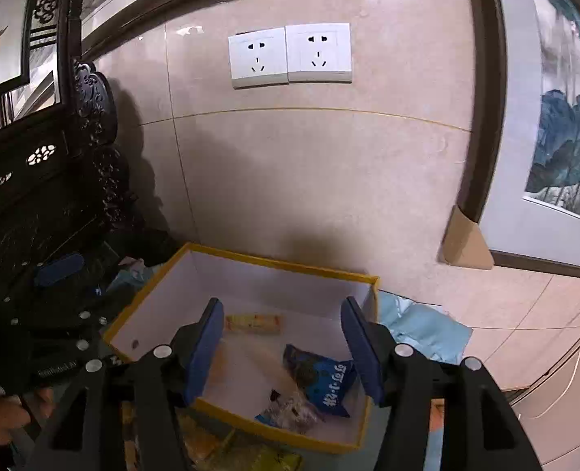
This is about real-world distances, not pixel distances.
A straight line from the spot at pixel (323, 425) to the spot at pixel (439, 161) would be 393 mm long.
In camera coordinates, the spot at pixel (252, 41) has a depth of 269 mm.
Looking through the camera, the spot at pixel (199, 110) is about 354 mm away.
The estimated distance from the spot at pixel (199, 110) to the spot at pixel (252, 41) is 145 mm.
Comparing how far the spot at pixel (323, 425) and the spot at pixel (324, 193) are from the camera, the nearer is the spot at pixel (323, 425).
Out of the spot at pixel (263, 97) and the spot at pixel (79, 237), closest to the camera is the spot at pixel (263, 97).
